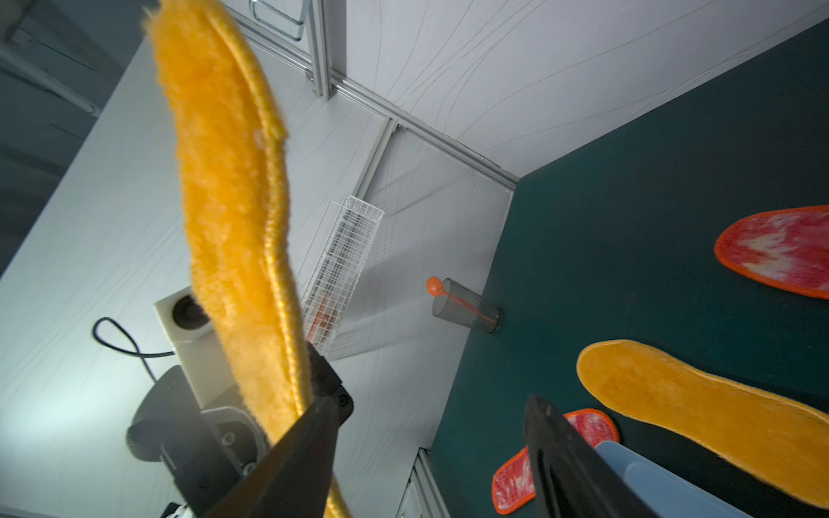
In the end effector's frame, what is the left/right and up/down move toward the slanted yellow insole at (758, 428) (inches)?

The sideways and vertical offset from the gripper's axis to the slanted yellow insole at (758, 428) is 10.3 in right and 5.2 in down.

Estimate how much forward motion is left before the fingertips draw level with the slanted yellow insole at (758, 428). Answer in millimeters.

Estimated 86 mm.

